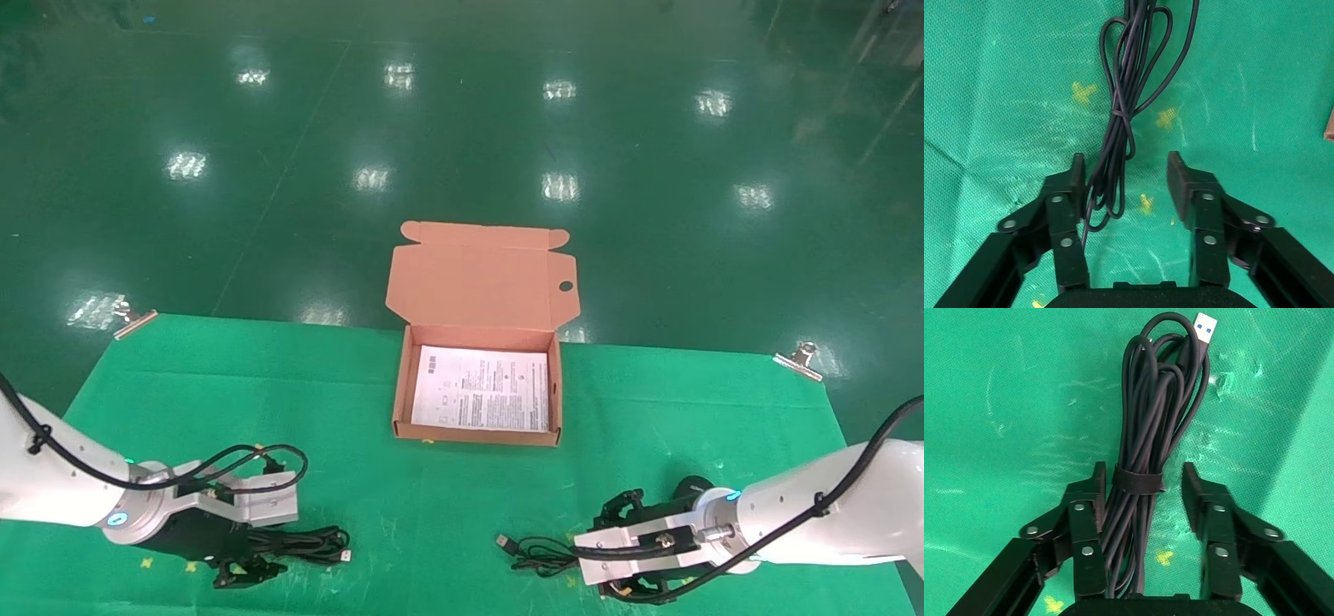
From the camera, how far is pixel (971, 187)?

approx. 14.4 cm

Estimate depth: pixel (1029, 69).

approx. 14.0 cm

How far does the camera sit from pixel (1256, 144)?

approx. 19.8 cm

What's the distance from my viewpoint to pixel (1144, 111)?

approx. 16.7 cm

Estimate, in the real 3D scene, the distance from pixel (973, 83) to pixel (971, 187).

approx. 5.5 cm

Measure the straight-line distance from pixel (1256, 144) to pixel (1029, 69).

approx. 15.4 cm

I wonder if pixel (973, 83) is further away from the camera than pixel (1304, 223).

no

